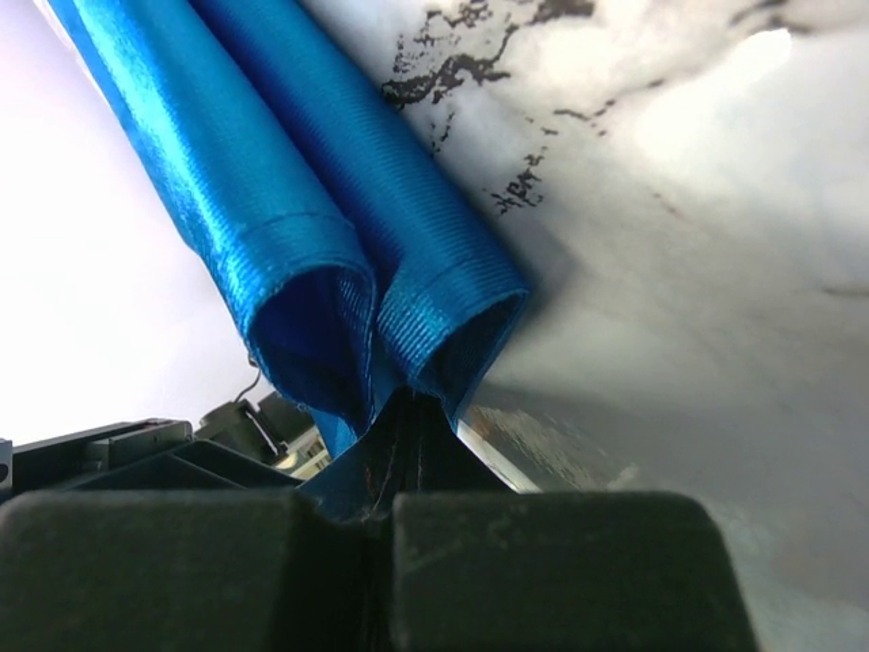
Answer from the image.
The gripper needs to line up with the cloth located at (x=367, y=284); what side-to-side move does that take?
left 3 mm
